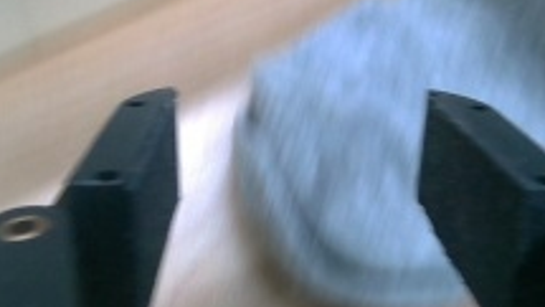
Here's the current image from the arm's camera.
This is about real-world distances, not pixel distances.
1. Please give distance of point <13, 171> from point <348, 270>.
About 8.7 cm.
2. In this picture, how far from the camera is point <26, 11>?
About 14.1 cm.
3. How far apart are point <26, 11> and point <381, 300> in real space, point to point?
About 11.6 cm.
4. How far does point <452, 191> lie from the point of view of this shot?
About 8.7 cm.
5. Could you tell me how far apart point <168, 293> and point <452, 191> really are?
About 7.2 cm.
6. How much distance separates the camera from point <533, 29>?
About 15.9 cm.
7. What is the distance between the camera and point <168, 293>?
About 13.0 cm.
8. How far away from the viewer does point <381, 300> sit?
About 13.3 cm.
